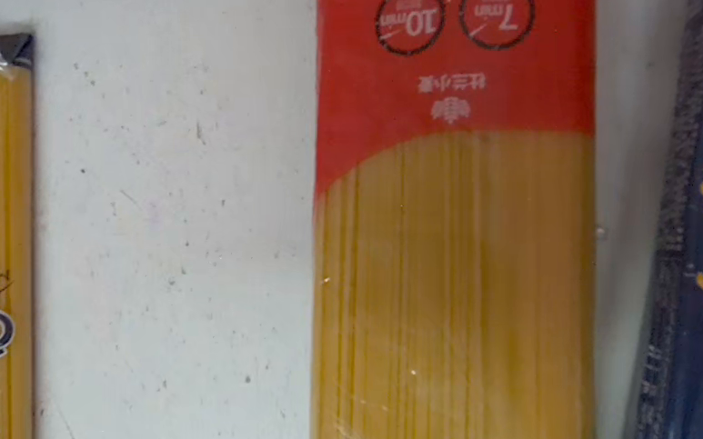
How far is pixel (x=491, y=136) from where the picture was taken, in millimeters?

The camera is 181 mm from pixel (x=491, y=136).

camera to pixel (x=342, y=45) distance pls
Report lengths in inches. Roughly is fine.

Depth: 8 in.

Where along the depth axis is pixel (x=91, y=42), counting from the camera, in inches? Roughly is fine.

Looks like 9 in.

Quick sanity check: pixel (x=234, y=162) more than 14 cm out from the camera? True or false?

True

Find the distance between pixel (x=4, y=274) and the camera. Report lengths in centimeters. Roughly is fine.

Pixel (x=4, y=274) sits about 22 cm away.

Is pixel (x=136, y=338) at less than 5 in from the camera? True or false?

False

